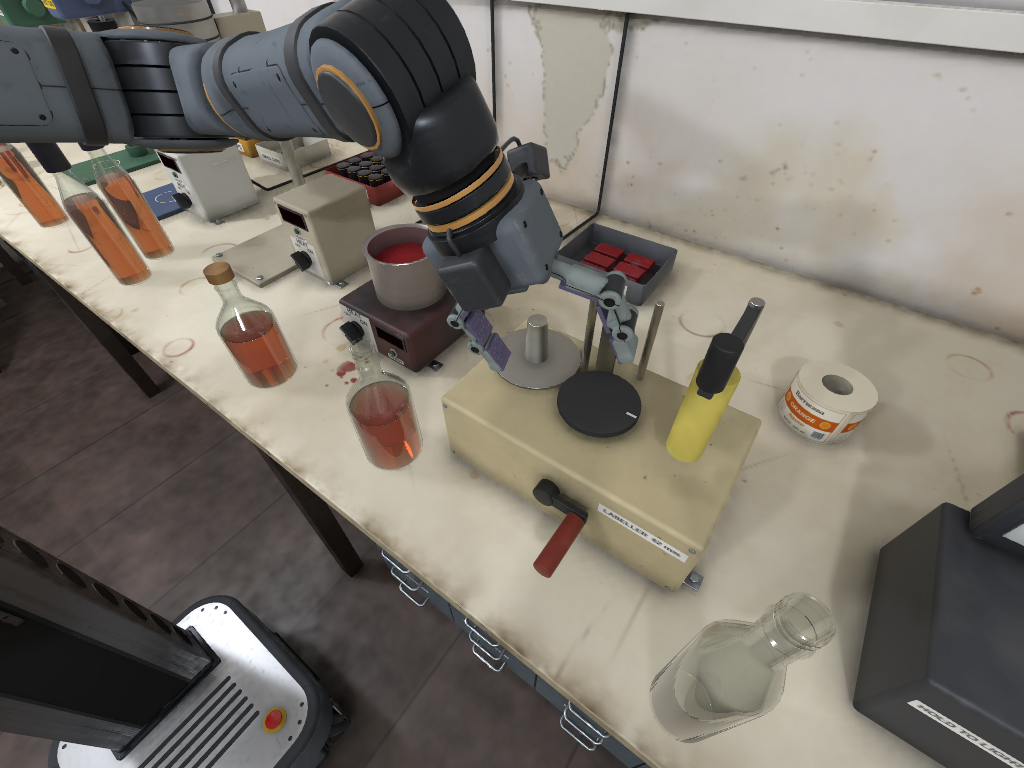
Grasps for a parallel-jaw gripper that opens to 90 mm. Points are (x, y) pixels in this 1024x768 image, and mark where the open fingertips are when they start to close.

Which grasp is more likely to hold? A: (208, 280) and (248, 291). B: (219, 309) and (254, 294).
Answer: A

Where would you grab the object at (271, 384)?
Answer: [[211, 298], [246, 285]]

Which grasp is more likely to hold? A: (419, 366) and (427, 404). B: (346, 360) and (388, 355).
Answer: B

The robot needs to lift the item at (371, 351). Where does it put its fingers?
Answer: [[337, 379], [399, 359]]

